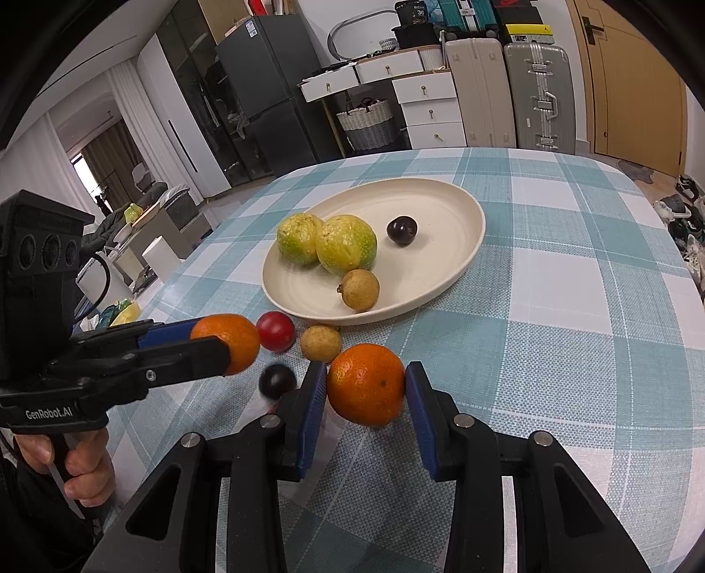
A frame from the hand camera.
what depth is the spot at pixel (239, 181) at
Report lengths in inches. The depth is 102.7 inches.
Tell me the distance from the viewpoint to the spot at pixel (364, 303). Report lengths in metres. 0.189 metres.
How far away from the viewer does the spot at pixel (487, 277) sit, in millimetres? It's 192 millimetres away.
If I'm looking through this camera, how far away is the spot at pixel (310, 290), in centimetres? I'd estimate 23.5 centimetres.
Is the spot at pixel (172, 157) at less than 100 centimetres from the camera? no
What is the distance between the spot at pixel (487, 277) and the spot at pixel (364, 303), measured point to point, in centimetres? That's roughly 9.6 centimetres.
